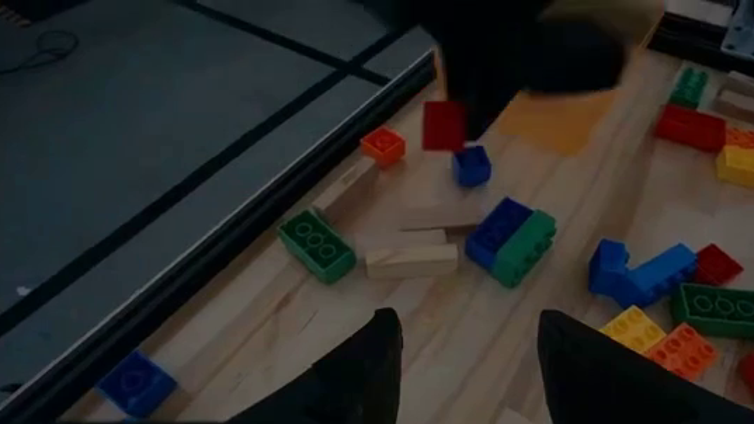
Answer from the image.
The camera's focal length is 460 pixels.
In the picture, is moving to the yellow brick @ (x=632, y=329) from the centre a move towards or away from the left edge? Away from.
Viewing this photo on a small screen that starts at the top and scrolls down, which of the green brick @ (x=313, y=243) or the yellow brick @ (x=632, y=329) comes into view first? The green brick.
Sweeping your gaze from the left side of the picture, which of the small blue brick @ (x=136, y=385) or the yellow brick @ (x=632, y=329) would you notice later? The yellow brick.
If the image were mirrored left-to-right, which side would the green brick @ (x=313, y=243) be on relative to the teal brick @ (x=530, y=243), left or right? Right.
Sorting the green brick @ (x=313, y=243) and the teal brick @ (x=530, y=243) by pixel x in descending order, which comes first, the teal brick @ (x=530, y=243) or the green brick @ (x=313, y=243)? The teal brick.
